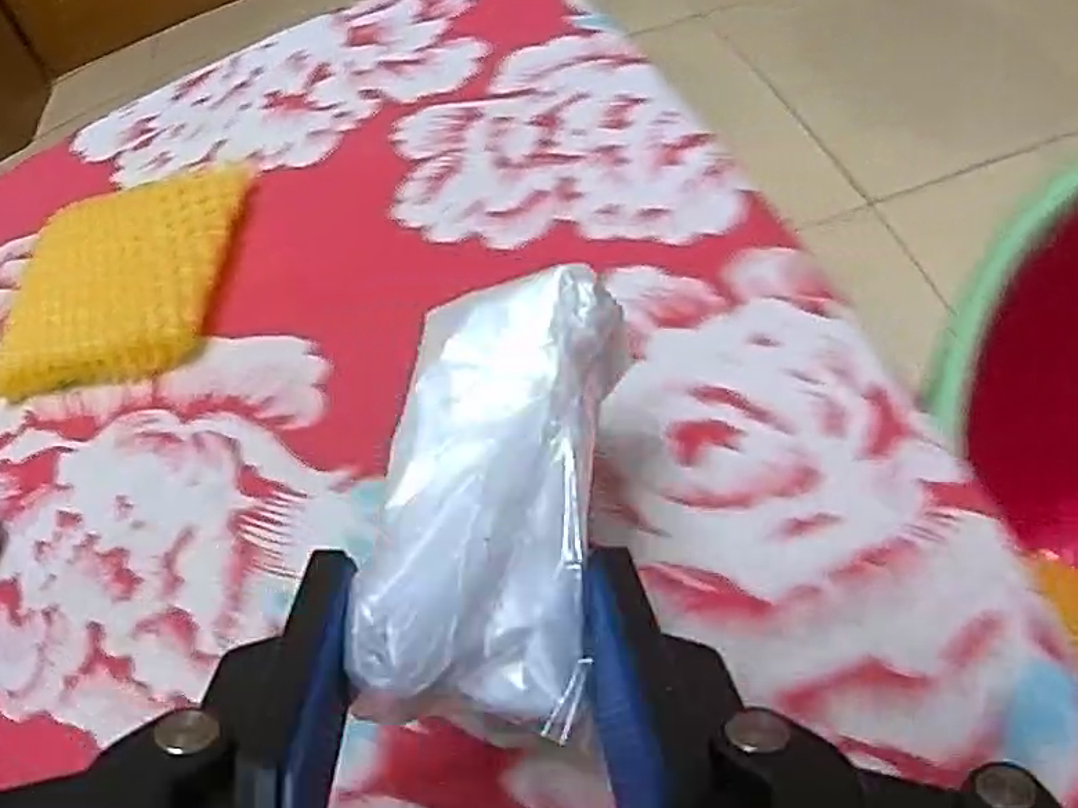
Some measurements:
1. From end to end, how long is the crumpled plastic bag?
~65 mm
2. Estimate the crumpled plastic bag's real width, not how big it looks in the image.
~29 mm
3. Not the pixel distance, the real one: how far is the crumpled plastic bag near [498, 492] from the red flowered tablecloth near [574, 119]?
~166 mm
